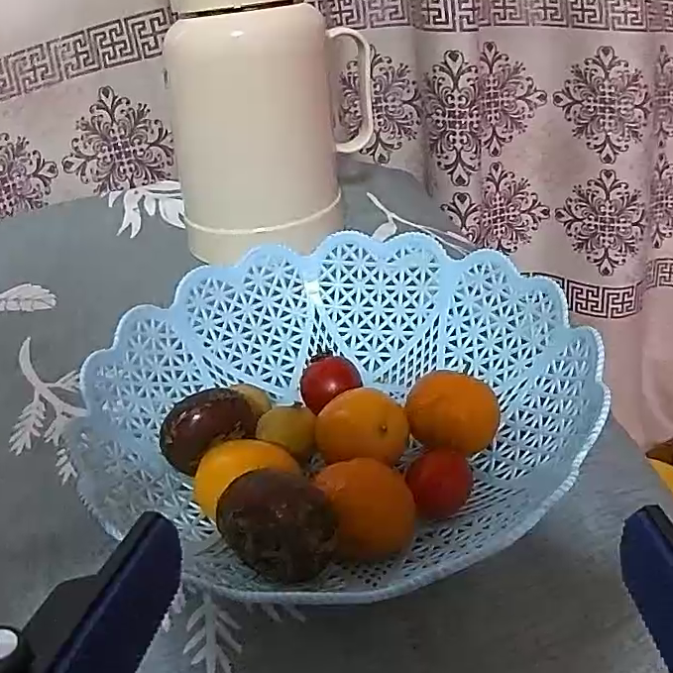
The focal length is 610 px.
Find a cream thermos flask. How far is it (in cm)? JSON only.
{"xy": [244, 45], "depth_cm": 35.5}
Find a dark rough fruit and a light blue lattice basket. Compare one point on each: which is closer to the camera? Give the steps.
Dark rough fruit: pixel (277, 518), depth ≈ 18.2 cm
Light blue lattice basket: pixel (397, 304), depth ≈ 32.1 cm
Depths: 18.2 < 32.1
Closer: dark rough fruit
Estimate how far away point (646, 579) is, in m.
0.100
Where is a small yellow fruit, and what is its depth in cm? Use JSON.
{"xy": [227, 461], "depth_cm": 21.7}
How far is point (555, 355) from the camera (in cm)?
25.9
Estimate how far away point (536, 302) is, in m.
0.277
